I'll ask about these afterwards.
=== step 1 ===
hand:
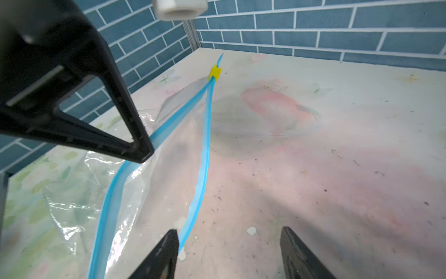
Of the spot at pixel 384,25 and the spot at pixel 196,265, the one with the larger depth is the spot at pixel 384,25.
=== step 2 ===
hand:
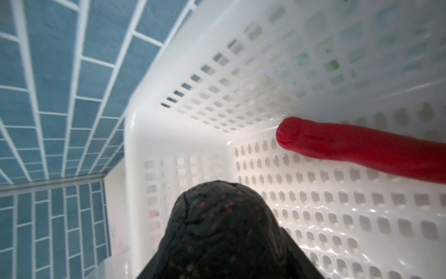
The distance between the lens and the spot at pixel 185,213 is 65 millimetres.
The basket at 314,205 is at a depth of 134 millimetres.
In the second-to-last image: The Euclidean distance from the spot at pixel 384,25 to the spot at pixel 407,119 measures 200 millimetres.
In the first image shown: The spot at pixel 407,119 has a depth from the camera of 237 millimetres.
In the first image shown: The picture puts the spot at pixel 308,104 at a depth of 305 millimetres.
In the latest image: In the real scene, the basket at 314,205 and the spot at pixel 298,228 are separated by 26 millimetres, point to point.
